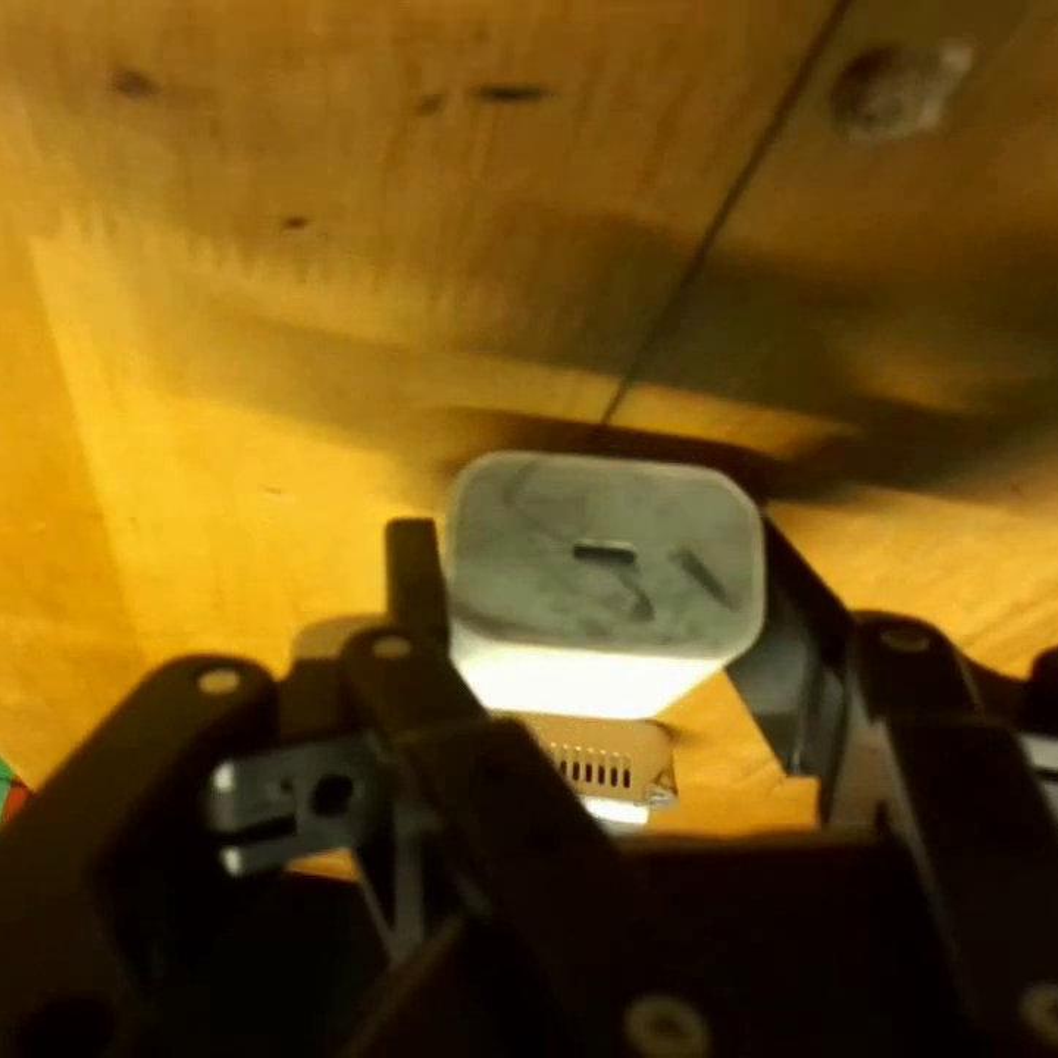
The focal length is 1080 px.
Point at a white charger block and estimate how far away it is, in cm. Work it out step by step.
Pixel: (607, 597)
Edges: (447, 575), (763, 600)
Apparent size = √((763 − 447)² + (600 − 575)²) = 317 px
Physical size ≈ 4.2 cm
Distance = focal length × physical size / apparent size = 1080 × 4.2 / 317 = 14.3 cm
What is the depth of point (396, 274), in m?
0.125
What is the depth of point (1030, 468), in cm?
14.3
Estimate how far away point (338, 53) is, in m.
0.098
